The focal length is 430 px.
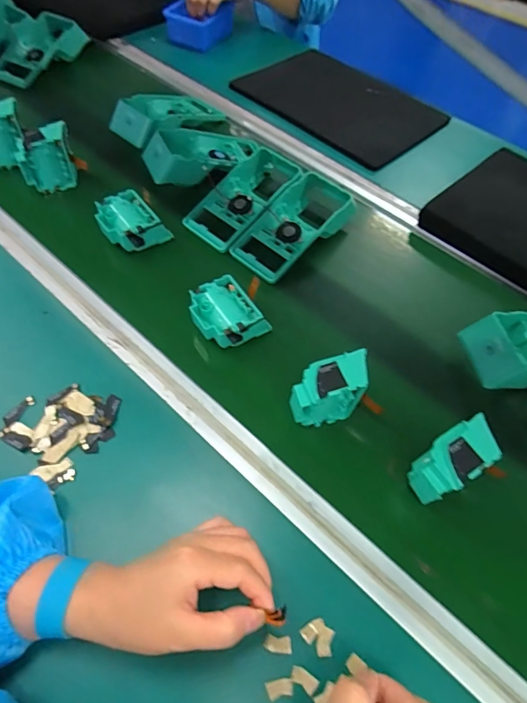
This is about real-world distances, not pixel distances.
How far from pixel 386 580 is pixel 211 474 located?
0.598 ft

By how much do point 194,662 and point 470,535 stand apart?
272 millimetres

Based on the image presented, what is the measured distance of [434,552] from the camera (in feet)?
1.287

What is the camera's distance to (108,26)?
3.209 ft

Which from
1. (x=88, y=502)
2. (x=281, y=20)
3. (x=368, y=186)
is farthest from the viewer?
(x=281, y=20)

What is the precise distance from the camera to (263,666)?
332mm

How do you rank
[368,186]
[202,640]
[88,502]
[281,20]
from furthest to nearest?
[281,20] > [368,186] > [88,502] > [202,640]

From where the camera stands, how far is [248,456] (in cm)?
42.3

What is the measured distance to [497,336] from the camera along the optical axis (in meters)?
0.471

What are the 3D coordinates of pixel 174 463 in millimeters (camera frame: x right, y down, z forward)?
(-88, 111, 419)

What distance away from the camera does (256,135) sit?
73.8 centimetres

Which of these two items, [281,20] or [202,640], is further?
[281,20]

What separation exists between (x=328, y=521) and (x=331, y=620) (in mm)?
78

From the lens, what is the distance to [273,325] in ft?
1.690

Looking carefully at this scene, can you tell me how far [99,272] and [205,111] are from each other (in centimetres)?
35.0

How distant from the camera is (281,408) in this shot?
1.503ft

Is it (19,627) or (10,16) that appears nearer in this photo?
(19,627)

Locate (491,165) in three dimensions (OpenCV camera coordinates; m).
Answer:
(0.369, -0.301, 0.699)

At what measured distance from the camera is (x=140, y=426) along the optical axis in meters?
0.438

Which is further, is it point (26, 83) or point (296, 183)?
point (26, 83)

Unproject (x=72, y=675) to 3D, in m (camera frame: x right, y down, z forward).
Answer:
(-0.149, 0.253, 0.326)

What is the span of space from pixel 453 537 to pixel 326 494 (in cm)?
12.4

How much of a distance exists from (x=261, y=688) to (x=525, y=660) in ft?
0.716
